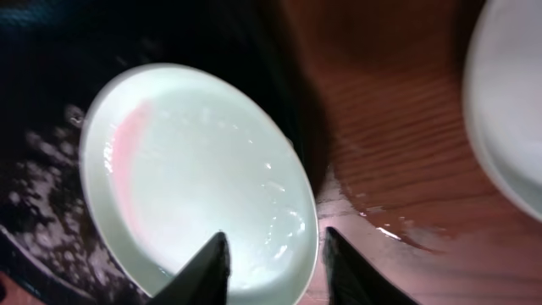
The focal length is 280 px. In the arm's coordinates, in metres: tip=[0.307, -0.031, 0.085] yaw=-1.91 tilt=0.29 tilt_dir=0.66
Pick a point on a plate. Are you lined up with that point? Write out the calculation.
Plate: at (192, 173)
Where the gripper would land: (300, 172)
Error right in the picture ~ -0.077 m
Error up in the picture ~ -0.009 m
Picture right, in the arm's axes = (cos(yaw), sin(yaw)) = (cos(-1.91), sin(-1.91)) = (-0.333, -0.943)
Picture up, in the arm's axes = (-sin(yaw), cos(yaw)) = (0.943, -0.333)
Move = error right * picture right + error up * picture up = -0.077 * (-0.333, -0.943) + (-0.009) * (0.943, -0.333) = (0.017, 0.076) m
Target = tip + move = (0.307, -0.031) + (0.017, 0.076) = (0.324, 0.045) m
Distance to move = sqrt(0.017**2 + 0.076**2) = 0.078 m
Lined up (within 0.02 m)? 0.078 >= 0.02, so no
